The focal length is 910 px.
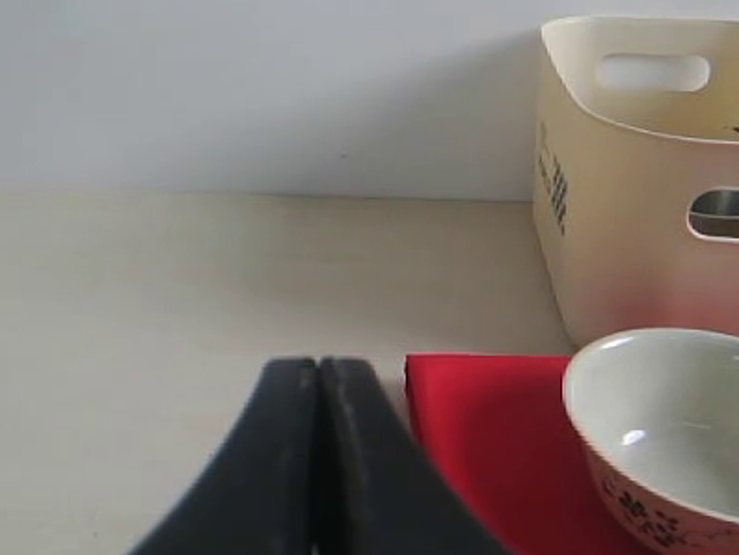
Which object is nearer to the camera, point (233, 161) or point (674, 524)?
point (674, 524)

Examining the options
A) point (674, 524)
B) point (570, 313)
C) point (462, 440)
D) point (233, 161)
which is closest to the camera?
point (674, 524)

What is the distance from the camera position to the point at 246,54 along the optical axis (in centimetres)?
65.0

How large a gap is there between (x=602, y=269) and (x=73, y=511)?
0.957 feet

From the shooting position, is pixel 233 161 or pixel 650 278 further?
pixel 233 161

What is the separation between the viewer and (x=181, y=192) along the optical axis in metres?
0.699

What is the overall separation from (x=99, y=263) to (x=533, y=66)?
13.12 inches

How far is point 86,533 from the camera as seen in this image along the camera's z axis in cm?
40.5

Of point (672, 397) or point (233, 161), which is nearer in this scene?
point (672, 397)

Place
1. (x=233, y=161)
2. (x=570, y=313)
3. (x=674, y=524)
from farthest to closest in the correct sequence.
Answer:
(x=233, y=161) → (x=570, y=313) → (x=674, y=524)

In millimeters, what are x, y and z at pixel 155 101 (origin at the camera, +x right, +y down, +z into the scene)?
(-160, -131, 667)

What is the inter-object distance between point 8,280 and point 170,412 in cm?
18.0

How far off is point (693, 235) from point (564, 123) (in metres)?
0.101

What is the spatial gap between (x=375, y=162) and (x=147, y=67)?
184mm

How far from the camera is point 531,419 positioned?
1.511 ft

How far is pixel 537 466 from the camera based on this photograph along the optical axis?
433mm

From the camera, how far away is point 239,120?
67.3 centimetres

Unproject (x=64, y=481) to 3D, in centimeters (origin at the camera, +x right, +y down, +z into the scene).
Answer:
(-14.1, 9.4, 43.1)

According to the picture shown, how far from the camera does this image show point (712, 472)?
1.405 feet

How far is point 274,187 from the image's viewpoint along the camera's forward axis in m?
0.701

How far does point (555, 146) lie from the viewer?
56.6cm

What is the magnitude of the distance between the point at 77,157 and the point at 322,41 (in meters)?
0.212

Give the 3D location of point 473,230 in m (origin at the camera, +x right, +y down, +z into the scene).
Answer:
(0.075, -0.034, 0.664)
